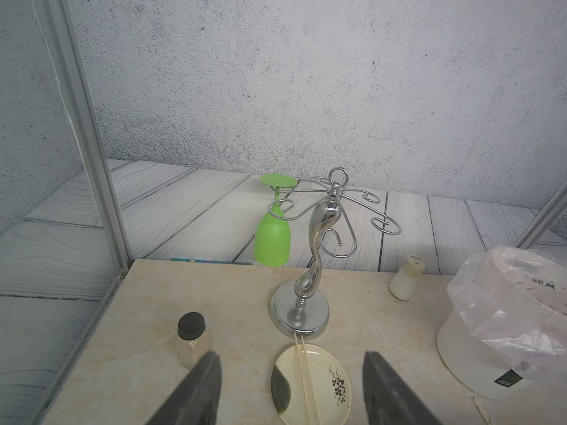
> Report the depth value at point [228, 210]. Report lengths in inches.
23.5
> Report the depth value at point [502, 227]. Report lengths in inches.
27.8
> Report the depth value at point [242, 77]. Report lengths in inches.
18.7
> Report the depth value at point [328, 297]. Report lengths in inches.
24.2
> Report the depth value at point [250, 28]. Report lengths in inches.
17.3
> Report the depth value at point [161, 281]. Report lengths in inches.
22.6
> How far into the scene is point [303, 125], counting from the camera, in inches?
21.0
